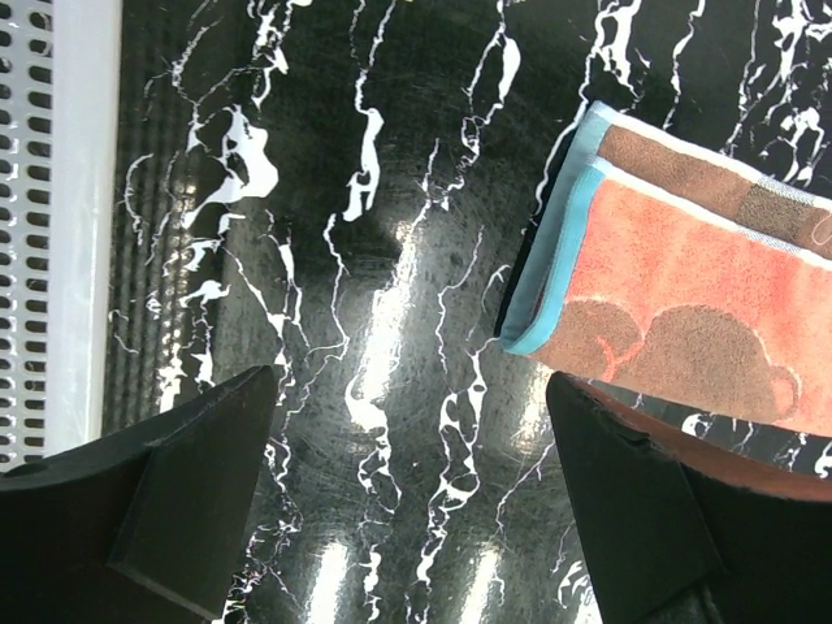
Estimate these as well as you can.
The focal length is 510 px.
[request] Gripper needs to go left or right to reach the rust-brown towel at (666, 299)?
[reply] right
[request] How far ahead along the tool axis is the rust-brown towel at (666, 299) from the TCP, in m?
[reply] 0.106 m
